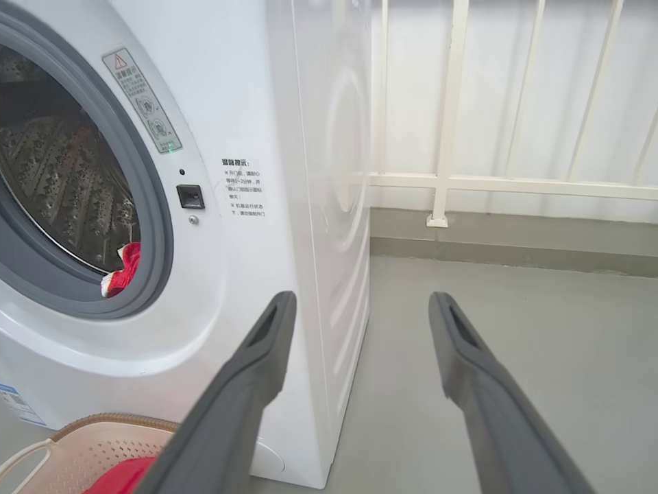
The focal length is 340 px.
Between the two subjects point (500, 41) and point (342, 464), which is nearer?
point (342, 464)

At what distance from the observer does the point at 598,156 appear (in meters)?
1.084

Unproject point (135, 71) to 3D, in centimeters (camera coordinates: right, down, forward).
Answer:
(-15.3, -13.8, 28.3)

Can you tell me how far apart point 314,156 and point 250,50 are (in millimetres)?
115

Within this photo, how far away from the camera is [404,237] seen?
1.171 meters

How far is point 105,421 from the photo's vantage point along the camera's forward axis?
49.5cm

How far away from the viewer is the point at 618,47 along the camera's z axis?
96.6 centimetres

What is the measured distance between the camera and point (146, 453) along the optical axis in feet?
1.680

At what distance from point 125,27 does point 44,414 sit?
0.666 metres

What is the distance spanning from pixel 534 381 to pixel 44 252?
36.10 inches

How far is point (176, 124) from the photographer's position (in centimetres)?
29.4

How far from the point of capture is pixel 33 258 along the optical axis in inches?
19.11

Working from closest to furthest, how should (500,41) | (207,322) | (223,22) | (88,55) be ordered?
1. (223,22)
2. (88,55)
3. (207,322)
4. (500,41)

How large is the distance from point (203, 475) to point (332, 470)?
59.0 centimetres

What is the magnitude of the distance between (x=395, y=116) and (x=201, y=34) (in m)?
1.077

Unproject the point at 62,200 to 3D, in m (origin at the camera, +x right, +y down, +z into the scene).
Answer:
(-0.497, -0.087, 0.654)

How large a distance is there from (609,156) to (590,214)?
0.234 meters

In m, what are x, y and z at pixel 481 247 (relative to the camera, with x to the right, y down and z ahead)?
(0.513, 0.001, 1.102)

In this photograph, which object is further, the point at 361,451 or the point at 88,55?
the point at 361,451

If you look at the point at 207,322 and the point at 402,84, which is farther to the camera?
the point at 402,84

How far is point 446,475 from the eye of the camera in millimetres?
514

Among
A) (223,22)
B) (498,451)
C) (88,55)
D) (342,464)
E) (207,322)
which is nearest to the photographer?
(498,451)

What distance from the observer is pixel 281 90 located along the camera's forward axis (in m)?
0.256
